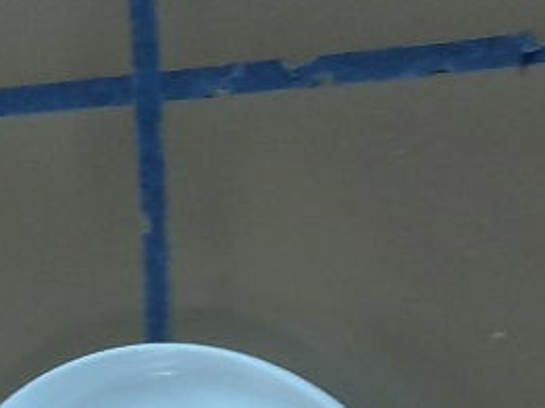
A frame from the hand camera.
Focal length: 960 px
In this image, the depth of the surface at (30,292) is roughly 13.9 inches.
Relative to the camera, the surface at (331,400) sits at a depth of 12.2 inches.
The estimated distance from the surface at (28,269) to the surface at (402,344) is 5.4 inches.
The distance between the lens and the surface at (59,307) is 13.7 inches.
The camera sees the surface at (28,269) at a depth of 13.9 inches.
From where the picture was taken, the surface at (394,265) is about 12.1 inches away.
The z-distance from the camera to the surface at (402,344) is 12.0 inches.
